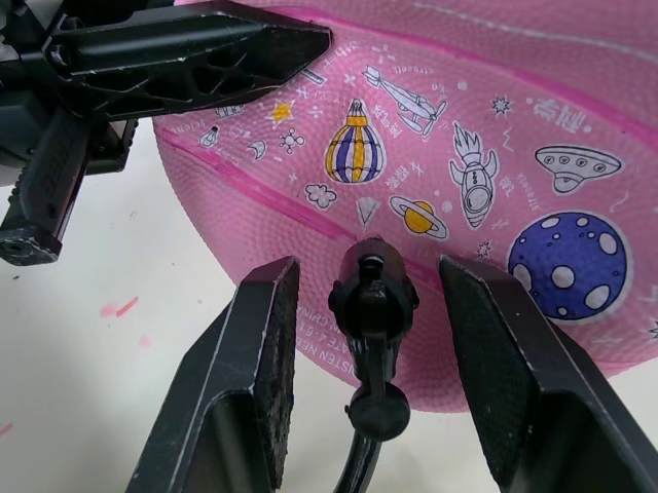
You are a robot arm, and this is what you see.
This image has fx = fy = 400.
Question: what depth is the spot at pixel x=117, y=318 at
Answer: approximately 0.216 m

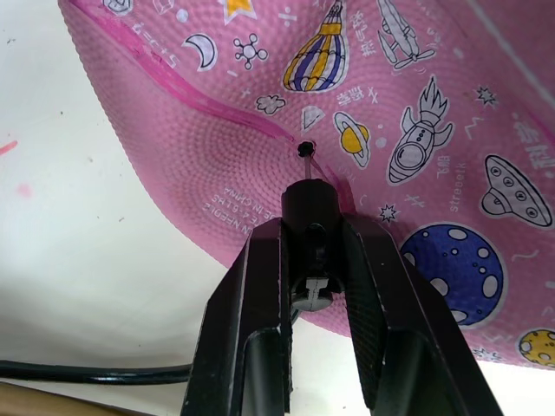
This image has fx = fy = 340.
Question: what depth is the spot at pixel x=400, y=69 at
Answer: approximately 0.085 m

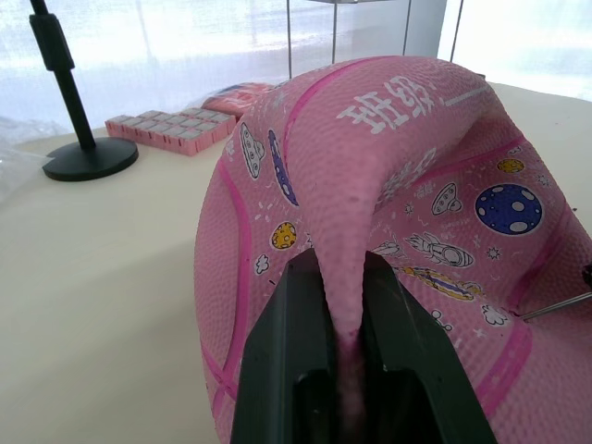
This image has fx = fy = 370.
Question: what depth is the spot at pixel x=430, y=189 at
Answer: approximately 0.153 m

